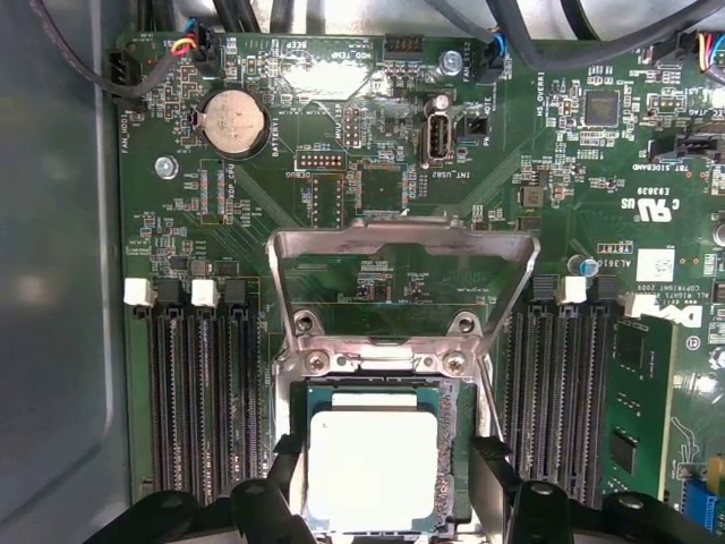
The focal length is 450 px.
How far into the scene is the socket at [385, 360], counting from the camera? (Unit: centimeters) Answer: About 15.2 centimeters.
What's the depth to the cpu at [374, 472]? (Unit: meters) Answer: About 0.153 meters.
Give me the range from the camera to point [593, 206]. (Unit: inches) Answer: About 6.1 inches.
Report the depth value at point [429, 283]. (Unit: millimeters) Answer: About 157 millimeters.
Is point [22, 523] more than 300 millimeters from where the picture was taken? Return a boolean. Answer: False
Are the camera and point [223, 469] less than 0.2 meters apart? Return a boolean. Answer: True
